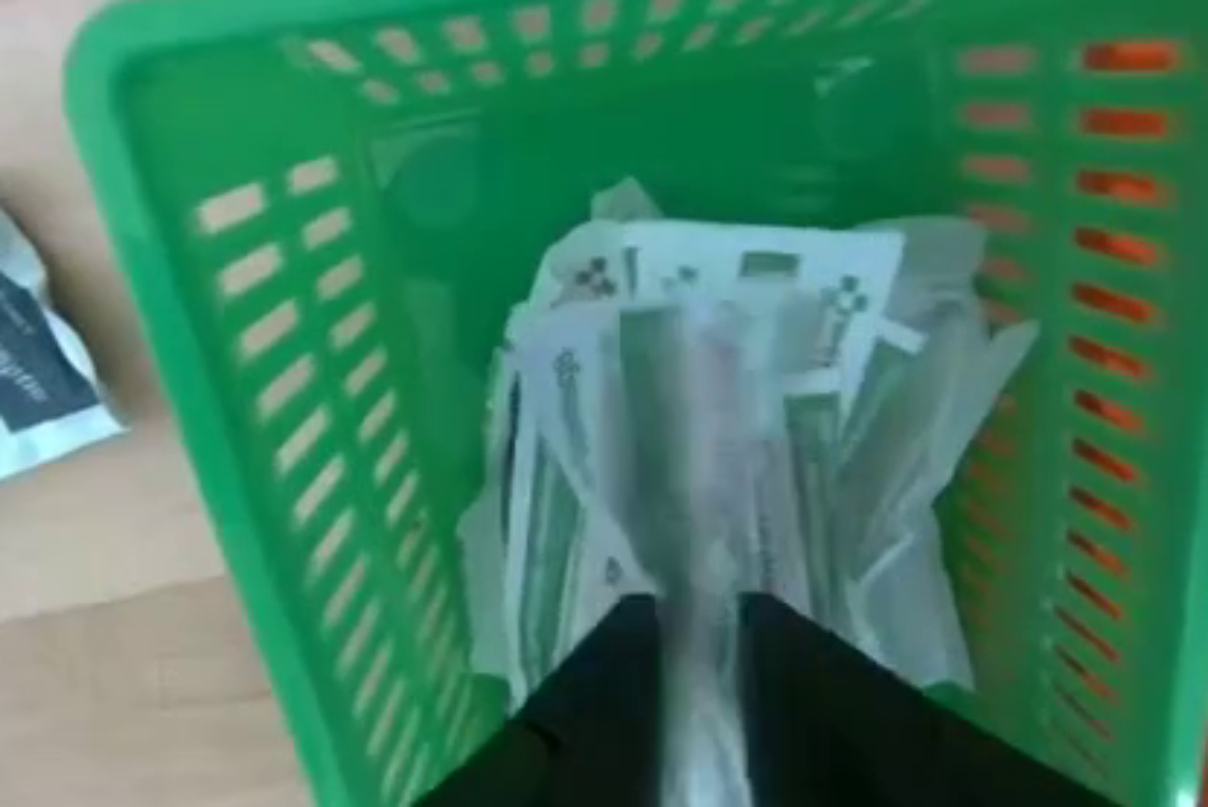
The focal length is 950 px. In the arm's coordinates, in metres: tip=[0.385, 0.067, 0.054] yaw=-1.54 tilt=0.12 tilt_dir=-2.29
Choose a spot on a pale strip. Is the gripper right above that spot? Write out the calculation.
Pale strip: pixel (691, 511)
Going straight down, the gripper lands at: (691, 625)
Offset right in the image ≈ 0.000 m
Offset up in the image ≈ 0.012 m
Image right, in the arm's axes = (cos(yaw), sin(yaw)) = (cos(-1.54), sin(-1.54)) = (0.031, -1.000)
Image up, in the arm's axes = (-sin(yaw), cos(yaw)) = (1.000, 0.031)
Move = offset right * image right + offset up * image up = 0.000 * (0.031, -1.000) + 0.012 * (1.000, 0.031) = (0.012, 0.000) m
Goal = tip + move = (0.385, 0.067) + (0.012, 0.000) = (0.397, 0.067) m
Length of the move = sqrt(0.012^2 + 0.000^2) = 0.012 m
Lined up (within 0.02 m)? 0.012 < 0.02, so yes
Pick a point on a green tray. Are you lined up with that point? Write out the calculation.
Green tray: pixel (248, 391)
Going straight down, the gripper lands at: (691, 625)
Offset right in the image ≈ -0.047 m
Offset up in the image ≈ 0.027 m
Image right, in the arm's axes = (cos(yaw), sin(yaw)) = (cos(-1.54), sin(-1.54)) = (0.031, -1.000)
Image up, in the arm's axes = (-sin(yaw), cos(yaw)) = (1.000, 0.031)
Move = offset right * image right + offset up * image up = -0.047 * (0.031, -1.000) + 0.027 * (1.000, 0.031) = (0.026, 0.048) m
Goal = tip + move = (0.385, 0.067) + (0.026, 0.048) = (0.411, 0.115) m
Length of the move = sqrt(0.026^2 + 0.048^2) = 0.055 m
Lined up (within 0.02 m)? 0.055 >= 0.02, so no
